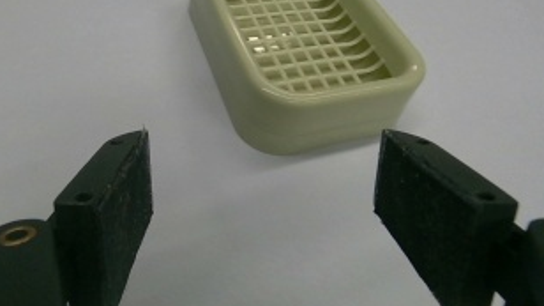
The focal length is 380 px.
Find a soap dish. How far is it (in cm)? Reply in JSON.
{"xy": [317, 64], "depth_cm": 18.6}
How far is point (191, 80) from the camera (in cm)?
19.5
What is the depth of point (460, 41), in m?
0.237
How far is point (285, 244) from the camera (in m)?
0.149
